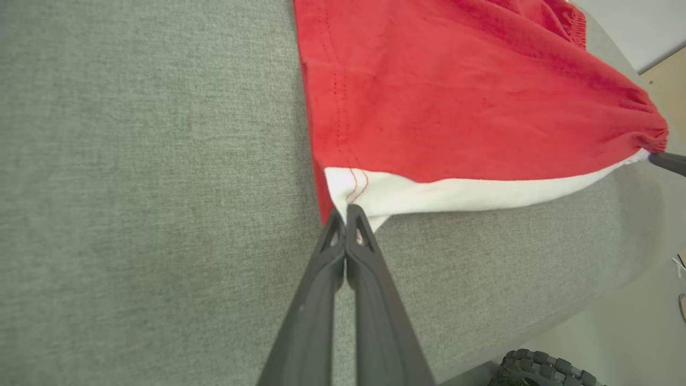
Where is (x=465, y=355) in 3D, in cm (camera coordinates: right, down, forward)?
(6.6, 9.0, 13.6)

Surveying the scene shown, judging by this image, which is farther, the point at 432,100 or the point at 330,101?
the point at 432,100

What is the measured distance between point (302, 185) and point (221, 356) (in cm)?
7.0

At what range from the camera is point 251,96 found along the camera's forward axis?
0.118m

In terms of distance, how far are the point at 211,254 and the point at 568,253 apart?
0.741 ft

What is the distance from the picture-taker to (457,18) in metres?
0.185

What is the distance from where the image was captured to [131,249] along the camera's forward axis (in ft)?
0.293

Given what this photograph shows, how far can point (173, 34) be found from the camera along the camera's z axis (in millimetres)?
114

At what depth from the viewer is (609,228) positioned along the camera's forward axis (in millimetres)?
205

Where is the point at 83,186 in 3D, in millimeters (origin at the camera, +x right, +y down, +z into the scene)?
(-90, 0, 88)

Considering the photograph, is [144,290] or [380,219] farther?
[380,219]

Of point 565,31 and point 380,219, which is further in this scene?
point 565,31

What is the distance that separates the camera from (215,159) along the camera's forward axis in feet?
0.346

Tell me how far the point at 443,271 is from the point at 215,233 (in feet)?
0.359

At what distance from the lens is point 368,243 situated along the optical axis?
3.32 inches

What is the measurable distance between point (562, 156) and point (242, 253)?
20.9 centimetres

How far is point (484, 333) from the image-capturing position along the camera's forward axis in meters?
0.142

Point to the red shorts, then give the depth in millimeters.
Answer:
(456, 96), 164 millimeters
